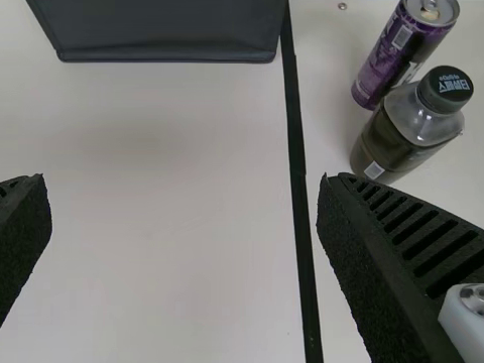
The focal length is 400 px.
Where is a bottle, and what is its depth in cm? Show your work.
Pixel: (418, 117)
Opposite edges: (388, 95), (433, 154)
Size in pixels = sqrt((433 - 388)^2 + (154 - 95)^2) = 74 px
True size: about 6.9 cm
Depth = focal length * true size / size in pixels = 400 * 6.9 / 74 = 37.3 cm
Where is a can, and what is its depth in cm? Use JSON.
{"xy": [426, 14], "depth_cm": 38.0}
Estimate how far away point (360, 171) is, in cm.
45.8
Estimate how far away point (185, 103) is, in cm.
50.8
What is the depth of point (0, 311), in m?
0.085
